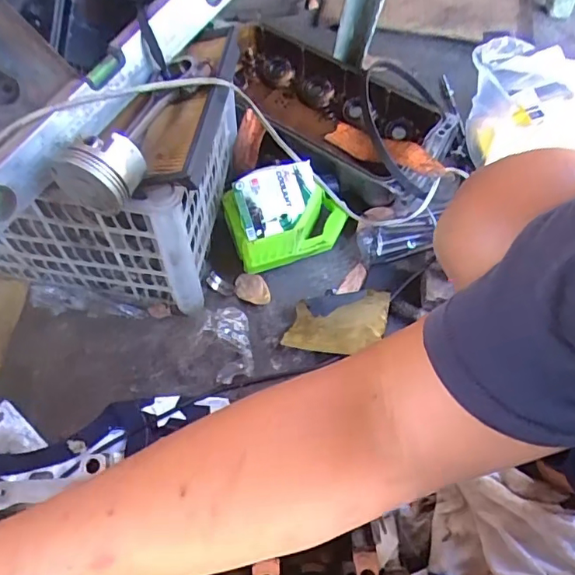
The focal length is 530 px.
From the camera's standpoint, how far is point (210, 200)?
73.1 centimetres

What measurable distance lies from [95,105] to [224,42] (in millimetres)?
157

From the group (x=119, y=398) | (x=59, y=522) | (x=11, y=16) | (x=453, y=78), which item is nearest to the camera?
(x=59, y=522)

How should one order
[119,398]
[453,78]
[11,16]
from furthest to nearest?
[453,78]
[119,398]
[11,16]

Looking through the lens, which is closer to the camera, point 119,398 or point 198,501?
point 198,501

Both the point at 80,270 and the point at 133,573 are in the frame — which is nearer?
the point at 133,573

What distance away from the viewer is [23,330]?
73.6cm

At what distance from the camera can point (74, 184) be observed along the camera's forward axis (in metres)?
0.50

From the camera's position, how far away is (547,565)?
0.56 m

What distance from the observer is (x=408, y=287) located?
0.78 m

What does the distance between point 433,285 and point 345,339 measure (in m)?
0.15

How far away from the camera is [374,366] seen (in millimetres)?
294

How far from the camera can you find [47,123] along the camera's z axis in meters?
0.50

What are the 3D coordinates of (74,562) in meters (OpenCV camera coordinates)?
(-0.101, 0.130, 0.251)

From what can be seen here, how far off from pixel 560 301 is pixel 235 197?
575mm

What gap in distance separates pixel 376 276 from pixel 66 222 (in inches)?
17.14

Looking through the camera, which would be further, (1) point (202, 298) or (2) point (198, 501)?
(1) point (202, 298)

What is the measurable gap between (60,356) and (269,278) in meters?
0.31

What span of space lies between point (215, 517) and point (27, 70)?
488 millimetres

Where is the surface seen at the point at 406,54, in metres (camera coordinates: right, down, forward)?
(0.216, -0.423, 0.956)

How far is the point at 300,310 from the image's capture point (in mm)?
771

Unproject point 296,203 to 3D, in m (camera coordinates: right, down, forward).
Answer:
(0.013, -0.121, 0.755)

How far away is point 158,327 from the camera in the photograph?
76.7 cm
